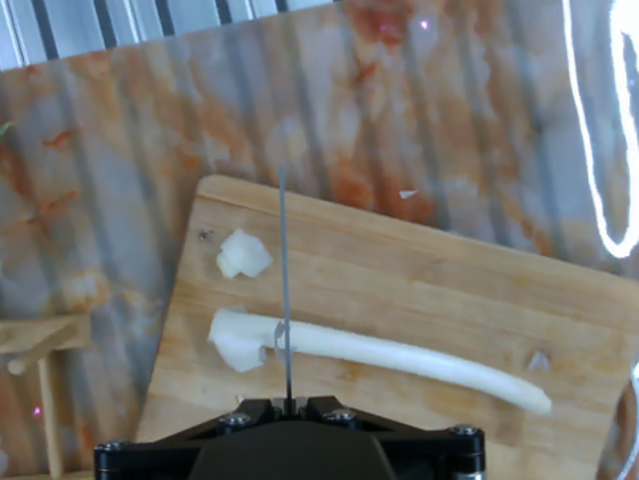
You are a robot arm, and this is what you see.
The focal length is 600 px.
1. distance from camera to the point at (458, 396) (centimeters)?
The z-distance from the camera to the point at (458, 396) is 43.7 cm.
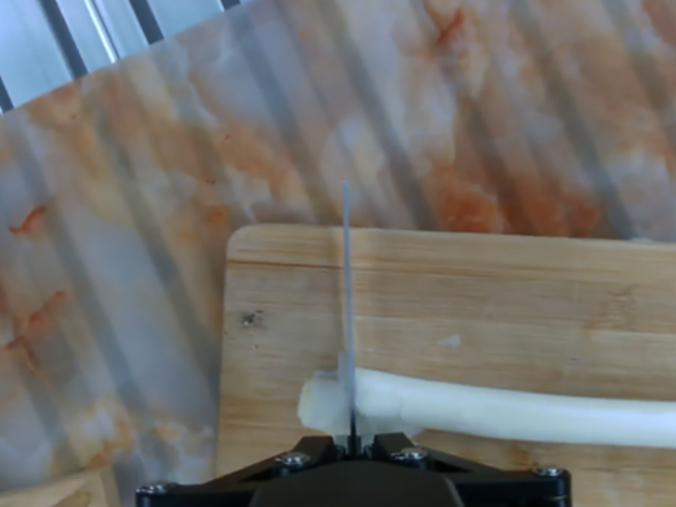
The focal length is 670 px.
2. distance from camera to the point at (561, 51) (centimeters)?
The z-distance from the camera to the point at (561, 51) is 31.1 cm.
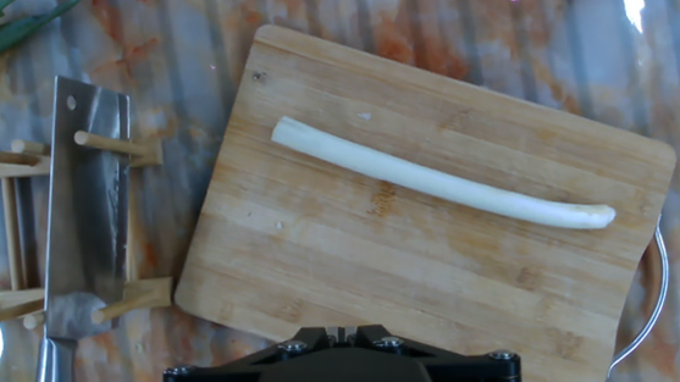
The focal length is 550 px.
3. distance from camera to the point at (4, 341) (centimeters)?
The z-distance from the camera to the point at (4, 341) is 46.5 cm.
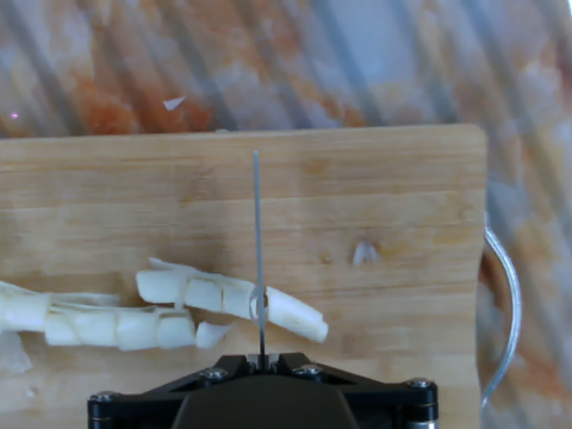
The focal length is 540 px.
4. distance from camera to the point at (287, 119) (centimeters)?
The z-distance from the camera to the point at (287, 119) is 32.7 cm.
